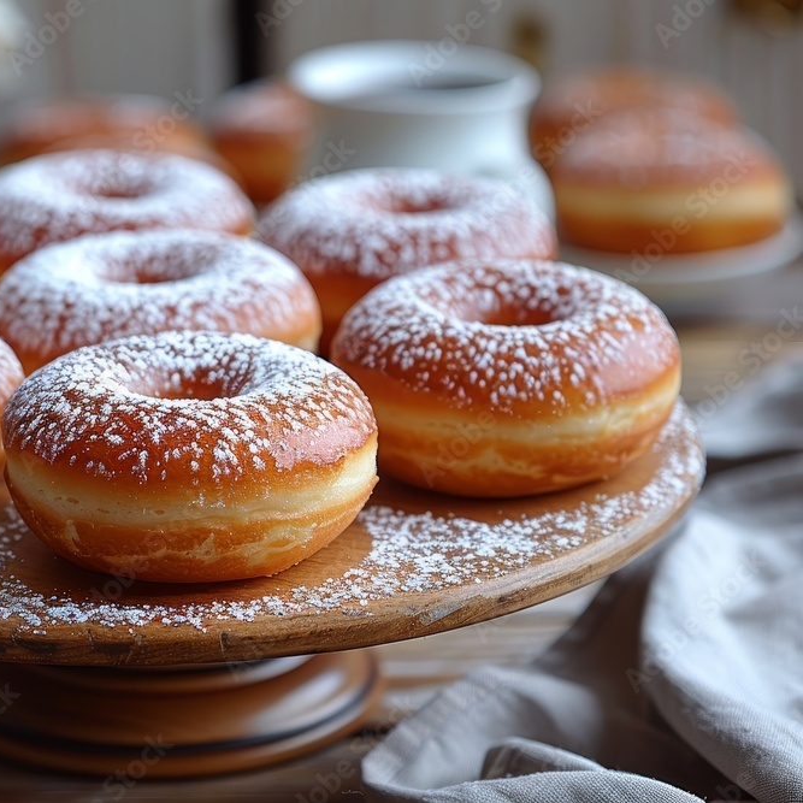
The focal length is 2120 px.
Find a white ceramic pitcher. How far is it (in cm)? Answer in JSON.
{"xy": [421, 111], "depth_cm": 74.8}
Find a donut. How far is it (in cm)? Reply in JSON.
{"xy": [188, 455], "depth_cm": 52.3}
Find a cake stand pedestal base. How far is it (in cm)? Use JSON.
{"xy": [160, 712], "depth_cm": 59.2}
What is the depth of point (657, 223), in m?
0.824
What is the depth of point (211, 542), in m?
0.525
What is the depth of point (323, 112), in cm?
77.0
